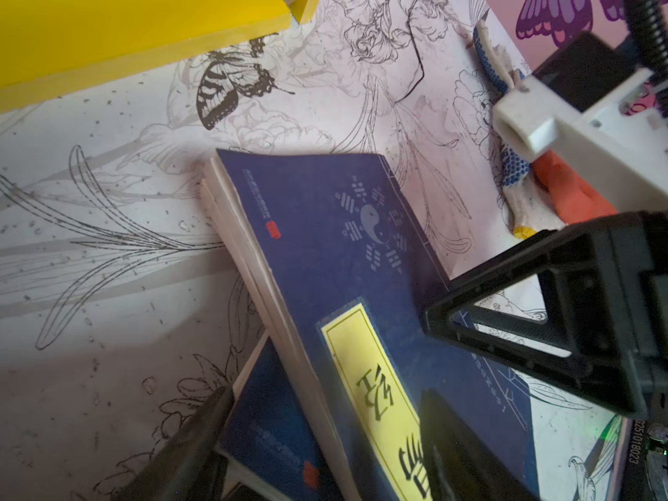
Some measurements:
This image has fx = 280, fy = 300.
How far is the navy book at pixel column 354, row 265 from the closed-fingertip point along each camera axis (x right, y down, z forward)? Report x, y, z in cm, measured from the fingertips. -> (1.5, -4.1, 4.5)
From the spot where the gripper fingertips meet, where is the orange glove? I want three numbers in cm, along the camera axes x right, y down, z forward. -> (23.9, -8.6, 16.8)
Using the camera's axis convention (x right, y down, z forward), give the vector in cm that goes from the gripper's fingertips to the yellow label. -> (2.5, 1.3, 2.1)
